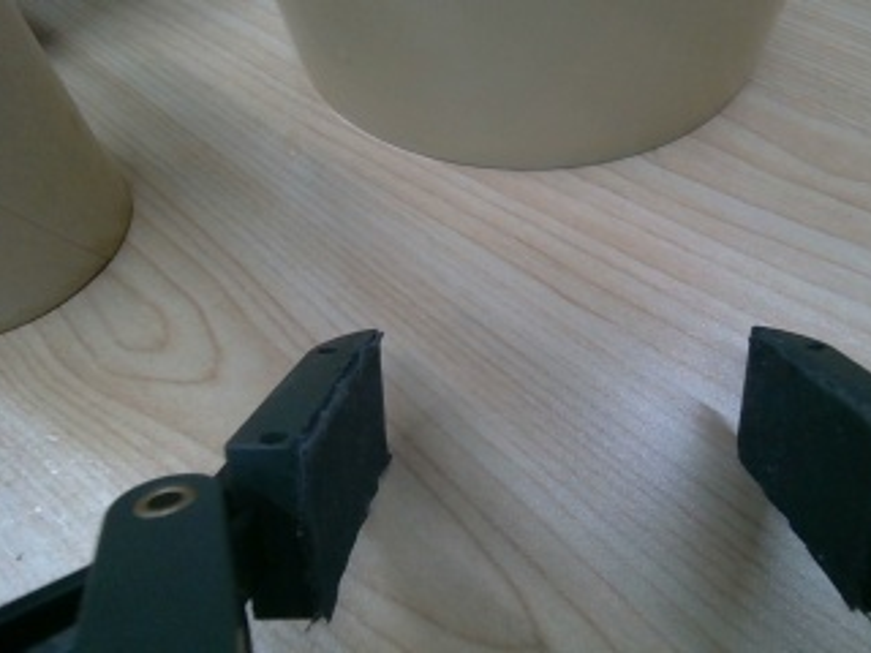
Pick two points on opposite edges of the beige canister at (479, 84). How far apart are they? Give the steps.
True span ≈ 10.5 cm
Opposite edges: (317, 84), (741, 84)
Span in pixels = 741 - 317 = 424 px
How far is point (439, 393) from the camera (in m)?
0.111
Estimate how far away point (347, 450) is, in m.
0.075
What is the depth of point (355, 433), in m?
0.078
